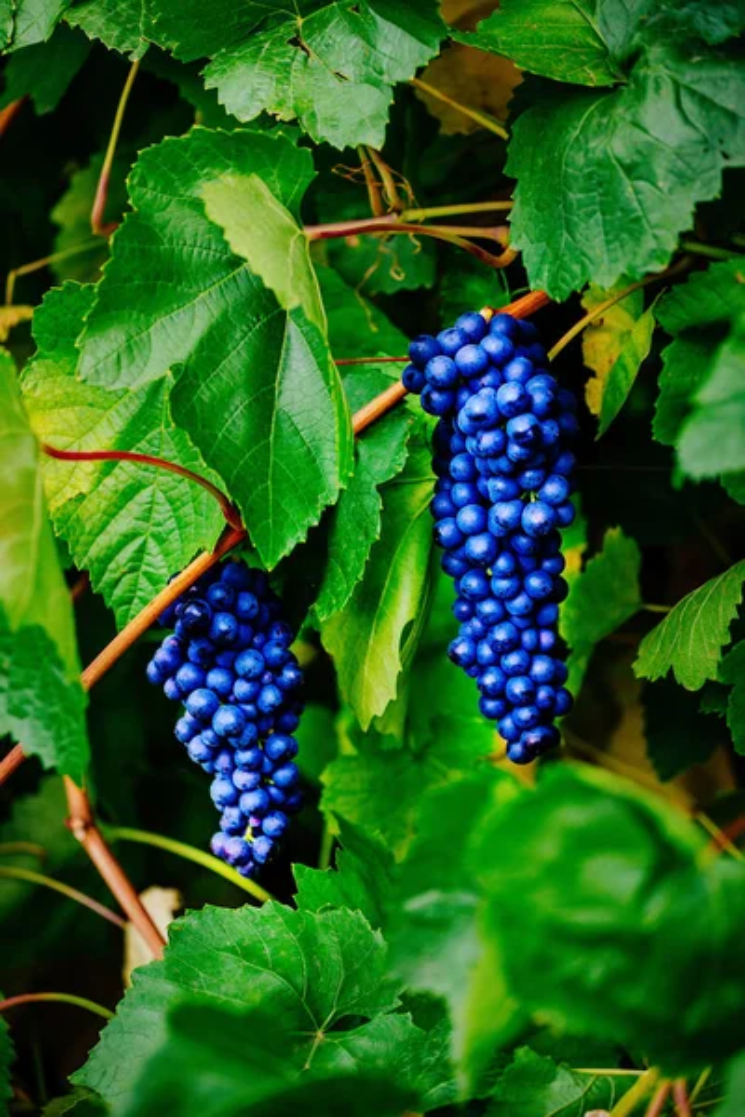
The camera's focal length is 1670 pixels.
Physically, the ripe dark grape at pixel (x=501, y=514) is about nineteen centimetres in length.
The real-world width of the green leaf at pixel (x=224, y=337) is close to ten centimetres.
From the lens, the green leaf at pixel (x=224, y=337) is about seventy-four centimetres away.
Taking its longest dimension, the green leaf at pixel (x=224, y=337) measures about eighteen centimetres.
